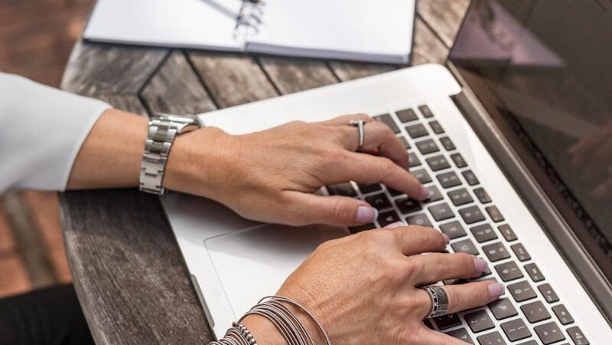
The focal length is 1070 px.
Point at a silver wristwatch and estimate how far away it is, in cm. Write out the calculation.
Position in the image: (162, 147)
Edge pixels: (141, 190), (177, 115)
Size in pixels = √((177 − 141)² + (190 − 115)²) = 83 px
Actual size ≈ 6.0 cm
Distance = focal length × actual size ÷ size in pixels = 1070 × 6.0 ÷ 83 = 77.3 cm
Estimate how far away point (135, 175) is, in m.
0.77
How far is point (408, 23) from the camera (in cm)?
88.5
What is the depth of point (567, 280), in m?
0.73
